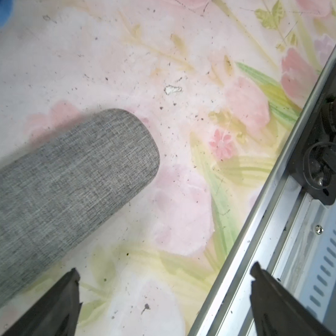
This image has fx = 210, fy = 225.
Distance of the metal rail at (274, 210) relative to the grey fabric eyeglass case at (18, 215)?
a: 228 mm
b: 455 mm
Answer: a
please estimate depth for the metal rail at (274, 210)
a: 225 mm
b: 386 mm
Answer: a
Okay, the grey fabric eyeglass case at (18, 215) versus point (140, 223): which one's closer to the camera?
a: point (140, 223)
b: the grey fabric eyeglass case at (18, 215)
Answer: b
